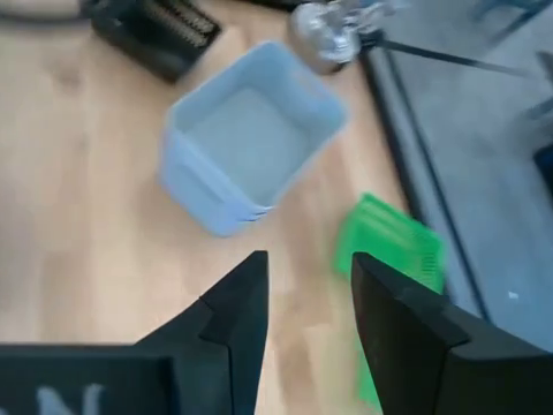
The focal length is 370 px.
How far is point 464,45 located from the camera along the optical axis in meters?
2.750

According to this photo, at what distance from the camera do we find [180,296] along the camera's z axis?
40.9 centimetres

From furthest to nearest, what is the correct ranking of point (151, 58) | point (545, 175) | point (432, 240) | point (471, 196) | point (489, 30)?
point (489, 30), point (545, 175), point (471, 196), point (432, 240), point (151, 58)

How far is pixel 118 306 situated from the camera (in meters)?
0.378

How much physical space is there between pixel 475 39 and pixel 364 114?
2823 millimetres

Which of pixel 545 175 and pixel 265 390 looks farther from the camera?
pixel 545 175

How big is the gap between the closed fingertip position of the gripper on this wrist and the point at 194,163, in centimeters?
27.7

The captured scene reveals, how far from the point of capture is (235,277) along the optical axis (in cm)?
8.4

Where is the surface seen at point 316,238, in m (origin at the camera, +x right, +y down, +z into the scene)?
(0.055, 0.043, 0.521)

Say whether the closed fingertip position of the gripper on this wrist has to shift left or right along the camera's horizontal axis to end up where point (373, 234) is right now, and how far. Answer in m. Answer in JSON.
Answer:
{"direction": "right", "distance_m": 0.137}

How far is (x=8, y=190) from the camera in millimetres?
373

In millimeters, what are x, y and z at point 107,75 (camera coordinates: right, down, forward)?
(-215, -168, 468)

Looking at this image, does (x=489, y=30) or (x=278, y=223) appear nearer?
(x=278, y=223)

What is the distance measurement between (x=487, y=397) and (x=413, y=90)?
2.455m

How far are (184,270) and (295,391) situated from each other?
0.619 ft

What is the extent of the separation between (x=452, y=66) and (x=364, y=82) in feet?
7.418

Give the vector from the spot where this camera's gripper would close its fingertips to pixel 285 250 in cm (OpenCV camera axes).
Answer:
(0.2, 3.8, 38.1)

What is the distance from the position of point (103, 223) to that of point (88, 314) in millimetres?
97

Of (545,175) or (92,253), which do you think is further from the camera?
(545,175)

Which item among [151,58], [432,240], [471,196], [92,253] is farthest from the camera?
[471,196]

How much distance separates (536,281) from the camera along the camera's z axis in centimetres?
211.0

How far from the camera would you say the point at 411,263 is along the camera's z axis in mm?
574

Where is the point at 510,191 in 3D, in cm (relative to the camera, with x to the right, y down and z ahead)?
(146.0, -9.7, 231.9)

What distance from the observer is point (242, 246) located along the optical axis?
465 millimetres

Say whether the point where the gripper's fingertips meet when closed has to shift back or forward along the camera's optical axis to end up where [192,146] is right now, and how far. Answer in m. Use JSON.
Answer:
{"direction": "forward", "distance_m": 0.240}

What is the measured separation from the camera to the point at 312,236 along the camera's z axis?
51.9 cm

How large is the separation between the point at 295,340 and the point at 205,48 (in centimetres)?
40.7
